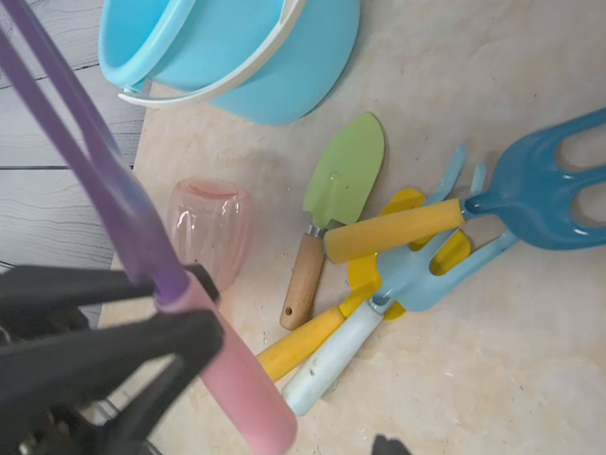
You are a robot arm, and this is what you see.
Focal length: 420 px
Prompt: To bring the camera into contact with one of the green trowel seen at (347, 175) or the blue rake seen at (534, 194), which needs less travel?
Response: The blue rake.

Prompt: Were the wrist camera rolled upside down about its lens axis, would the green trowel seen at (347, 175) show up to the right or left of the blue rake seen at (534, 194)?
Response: Right.

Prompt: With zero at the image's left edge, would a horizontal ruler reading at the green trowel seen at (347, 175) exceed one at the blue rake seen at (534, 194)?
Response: No.

